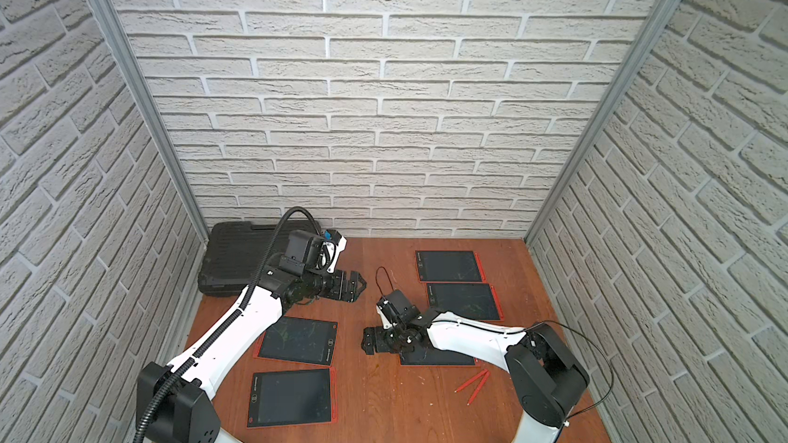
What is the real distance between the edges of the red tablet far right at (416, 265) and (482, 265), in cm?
22.4
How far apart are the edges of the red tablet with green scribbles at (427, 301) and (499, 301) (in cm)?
22.7
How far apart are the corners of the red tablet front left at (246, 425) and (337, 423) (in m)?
0.22
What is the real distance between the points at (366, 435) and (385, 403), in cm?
9.0
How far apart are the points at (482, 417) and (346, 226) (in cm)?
73.8
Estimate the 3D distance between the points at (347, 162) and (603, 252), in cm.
75.6
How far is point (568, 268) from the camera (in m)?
1.06
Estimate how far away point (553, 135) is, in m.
0.97
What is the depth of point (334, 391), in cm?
87.8
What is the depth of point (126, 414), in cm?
84.2
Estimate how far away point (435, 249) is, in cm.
122.7
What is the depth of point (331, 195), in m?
1.14
